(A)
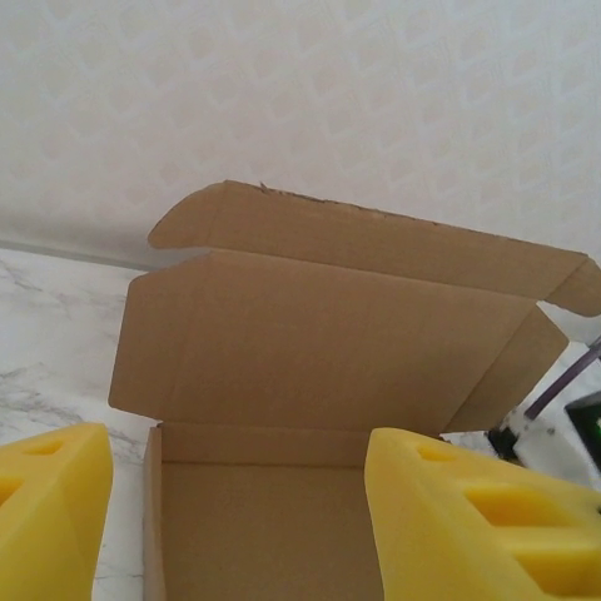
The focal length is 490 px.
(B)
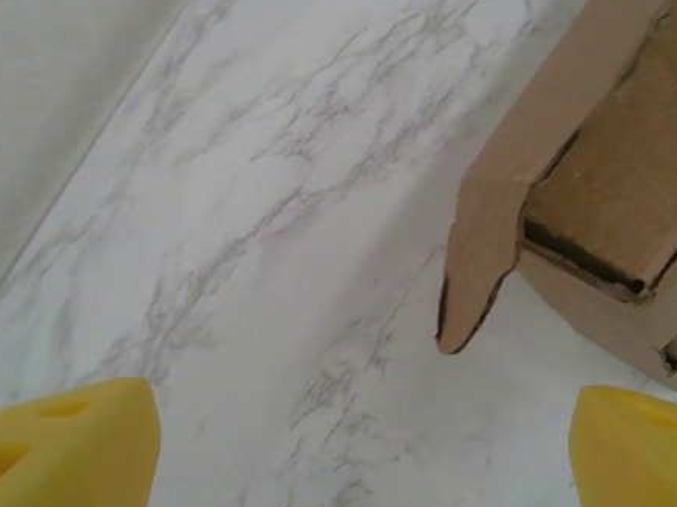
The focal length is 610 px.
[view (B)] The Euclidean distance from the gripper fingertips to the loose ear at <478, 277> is 4.3 cm.
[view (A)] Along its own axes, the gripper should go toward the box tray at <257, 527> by 1.3 cm right and 28.6 cm down.
